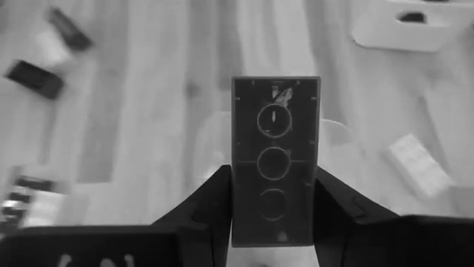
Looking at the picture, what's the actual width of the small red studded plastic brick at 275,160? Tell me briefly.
Around 3.2 centimetres, I'd say.
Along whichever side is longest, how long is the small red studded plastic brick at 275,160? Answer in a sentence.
I'd say 6.6 centimetres.
